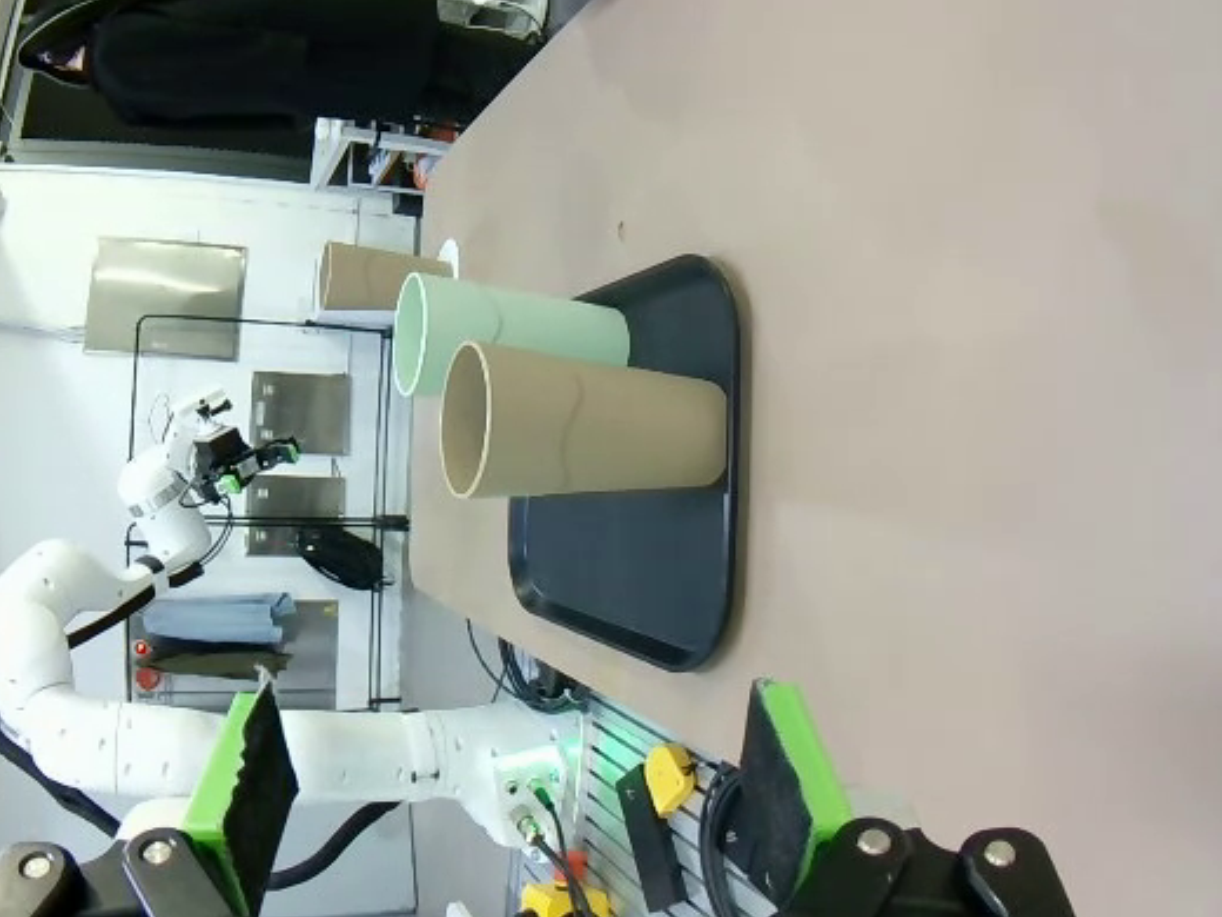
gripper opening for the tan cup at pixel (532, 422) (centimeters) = 7
